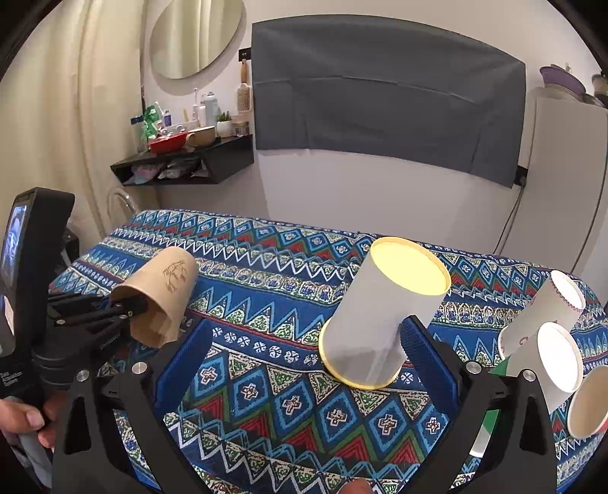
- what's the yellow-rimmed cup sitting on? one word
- Tablecloth
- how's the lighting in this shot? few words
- Bright indoor light
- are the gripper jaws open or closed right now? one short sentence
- The gripper jaws are open.
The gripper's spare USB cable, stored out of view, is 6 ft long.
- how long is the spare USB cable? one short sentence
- The spare USB cable is 6 ft long.
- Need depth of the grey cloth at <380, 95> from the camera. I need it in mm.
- 683 mm
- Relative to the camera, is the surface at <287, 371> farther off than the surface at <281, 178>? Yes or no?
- No
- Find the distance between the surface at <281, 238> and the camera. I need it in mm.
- 309 mm
